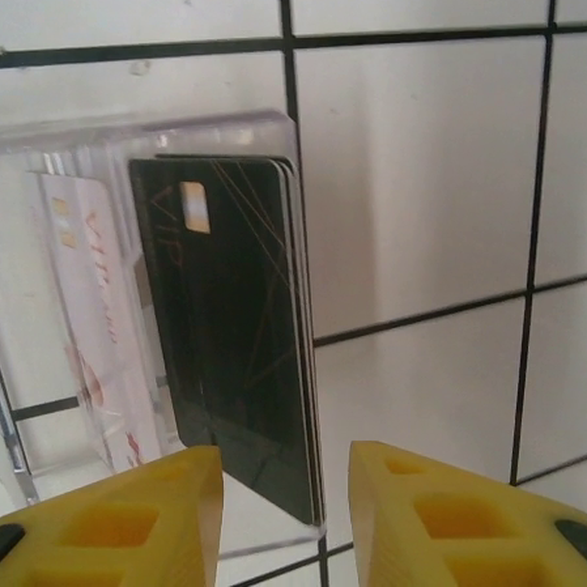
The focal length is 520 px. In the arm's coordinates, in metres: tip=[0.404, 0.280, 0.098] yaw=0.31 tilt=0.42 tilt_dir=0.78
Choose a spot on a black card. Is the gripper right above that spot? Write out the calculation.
Black card: pixel (229, 313)
Where the gripper would land: (232, 389)
Offset right in the image ≈ 0.000 m
Offset up in the image ≈ 0.019 m
Image right, in the arm's axes = (cos(yaw), sin(yaw)) = (cos(0.31), sin(0.31)) = (0.952, 0.305)
Image up, in the arm's axes = (-sin(yaw), cos(yaw)) = (-0.305, 0.952)
Move = offset right × image right + offset up × image up = 0.000 × (0.952, 0.305) + 0.019 × (-0.305, 0.952) = (-0.006, 0.018) m
Goal = tip + move = (0.404, 0.280) + (-0.006, 0.018) = (0.398, 0.298) m
Length of the move = √((-0.006)² + 0.018²) = 0.019 m
Lined up (within 0.02 m)? 0.019 < 0.02, so yes
